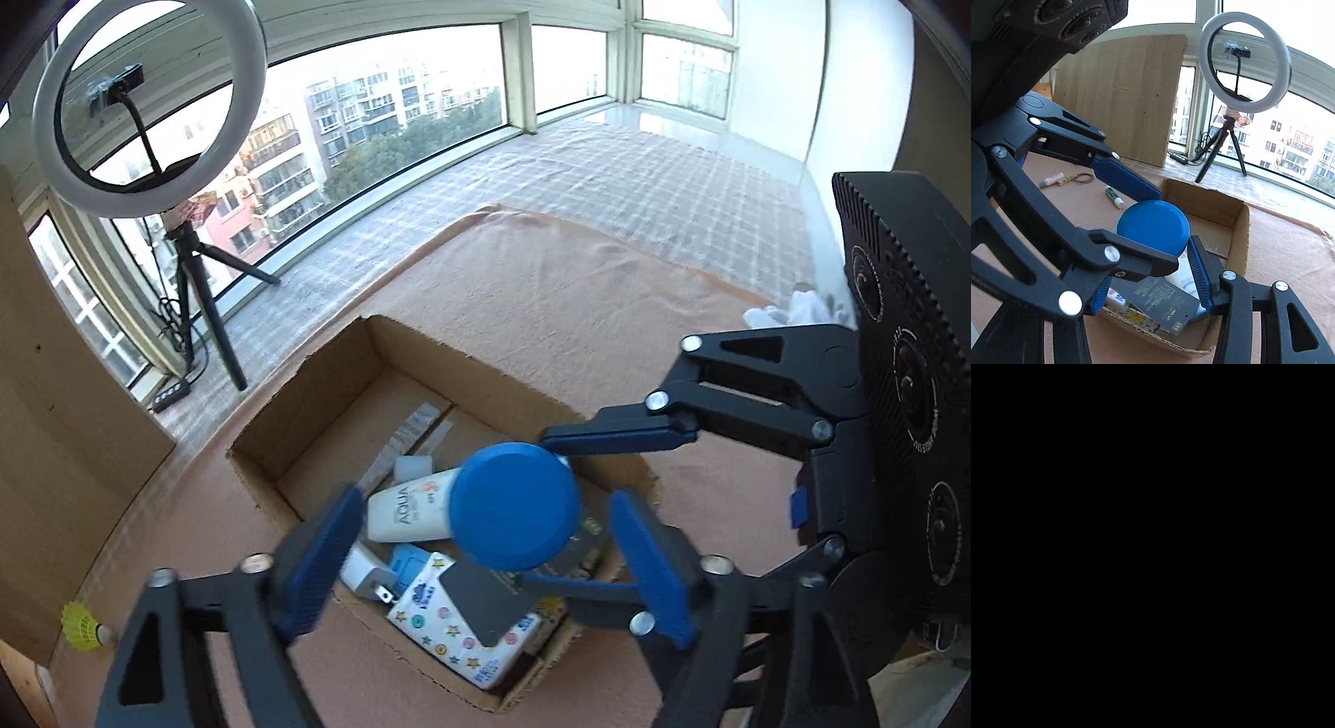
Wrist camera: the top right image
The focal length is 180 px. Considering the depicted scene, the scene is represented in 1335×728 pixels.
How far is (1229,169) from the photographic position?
567 millimetres

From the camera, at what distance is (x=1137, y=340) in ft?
0.498

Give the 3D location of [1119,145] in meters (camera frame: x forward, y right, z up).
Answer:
(0.572, -0.107, 0.118)

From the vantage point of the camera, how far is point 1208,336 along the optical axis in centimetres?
14.5

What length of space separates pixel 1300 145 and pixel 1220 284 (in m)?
0.632

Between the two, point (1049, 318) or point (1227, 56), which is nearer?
point (1049, 318)

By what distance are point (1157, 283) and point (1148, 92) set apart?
479 millimetres

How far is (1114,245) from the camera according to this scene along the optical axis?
7.0cm

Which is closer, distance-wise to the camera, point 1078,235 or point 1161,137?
point 1078,235

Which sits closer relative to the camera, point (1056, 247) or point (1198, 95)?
point (1056, 247)

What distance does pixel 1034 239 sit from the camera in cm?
5.6

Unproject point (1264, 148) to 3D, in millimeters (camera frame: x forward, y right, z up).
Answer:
(526, 378, 120)

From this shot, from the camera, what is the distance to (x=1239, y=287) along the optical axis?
0.061 metres

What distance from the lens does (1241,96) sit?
1.220 feet

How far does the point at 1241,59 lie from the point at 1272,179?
1.276ft

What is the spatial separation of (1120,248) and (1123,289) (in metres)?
0.137

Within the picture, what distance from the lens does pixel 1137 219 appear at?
116 mm

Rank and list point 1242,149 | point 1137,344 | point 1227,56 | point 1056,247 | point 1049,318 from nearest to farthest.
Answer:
1. point 1049,318
2. point 1056,247
3. point 1137,344
4. point 1227,56
5. point 1242,149

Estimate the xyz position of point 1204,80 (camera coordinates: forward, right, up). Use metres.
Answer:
(0.459, 0.148, 0.298)

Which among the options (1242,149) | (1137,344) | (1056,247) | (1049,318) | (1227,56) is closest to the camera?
(1049,318)

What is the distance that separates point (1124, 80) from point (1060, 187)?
0.369 m

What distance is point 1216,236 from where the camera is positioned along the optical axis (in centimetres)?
30.3

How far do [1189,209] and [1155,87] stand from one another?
13.75 inches
